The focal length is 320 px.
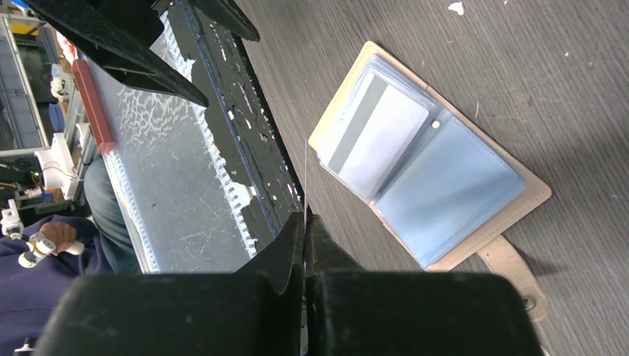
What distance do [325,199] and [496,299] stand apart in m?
0.276

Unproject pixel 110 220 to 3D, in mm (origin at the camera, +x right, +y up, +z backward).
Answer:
(-539, -104, -858)

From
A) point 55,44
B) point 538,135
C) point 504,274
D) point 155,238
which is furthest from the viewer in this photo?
point 55,44

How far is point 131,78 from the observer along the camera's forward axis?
0.823 feet

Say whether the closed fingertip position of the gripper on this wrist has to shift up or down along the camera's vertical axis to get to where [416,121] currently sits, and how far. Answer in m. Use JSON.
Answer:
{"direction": "up", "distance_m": 0.060}

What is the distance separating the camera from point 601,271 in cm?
17.6

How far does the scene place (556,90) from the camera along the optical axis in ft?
0.572

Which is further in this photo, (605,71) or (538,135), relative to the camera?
(538,135)

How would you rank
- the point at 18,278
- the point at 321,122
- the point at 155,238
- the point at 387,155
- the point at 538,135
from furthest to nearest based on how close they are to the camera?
the point at 18,278, the point at 155,238, the point at 321,122, the point at 387,155, the point at 538,135

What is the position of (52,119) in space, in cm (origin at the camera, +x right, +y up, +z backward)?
(-257.9, 62.9, -316.7)

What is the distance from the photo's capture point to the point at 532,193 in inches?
7.46

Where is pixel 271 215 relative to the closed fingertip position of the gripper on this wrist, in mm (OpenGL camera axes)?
(-42, -20, -220)

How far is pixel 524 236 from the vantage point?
7.83 inches

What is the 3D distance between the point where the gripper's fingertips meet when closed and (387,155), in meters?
0.115

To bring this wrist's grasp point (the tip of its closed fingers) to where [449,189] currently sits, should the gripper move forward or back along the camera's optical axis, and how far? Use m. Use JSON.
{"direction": "forward", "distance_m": 0.065}

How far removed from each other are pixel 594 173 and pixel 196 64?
40.6cm

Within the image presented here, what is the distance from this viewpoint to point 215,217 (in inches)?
17.75

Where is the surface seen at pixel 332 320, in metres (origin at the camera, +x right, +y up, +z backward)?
(0.002, -0.014, -0.032)

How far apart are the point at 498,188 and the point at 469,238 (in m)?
0.040

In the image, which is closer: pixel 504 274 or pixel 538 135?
pixel 538 135

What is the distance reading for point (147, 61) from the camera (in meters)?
0.213

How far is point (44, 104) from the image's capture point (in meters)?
3.199

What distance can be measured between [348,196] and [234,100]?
18.3 cm

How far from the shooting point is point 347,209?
0.954 ft

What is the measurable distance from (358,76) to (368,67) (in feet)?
0.039

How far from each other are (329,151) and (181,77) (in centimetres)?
12.6
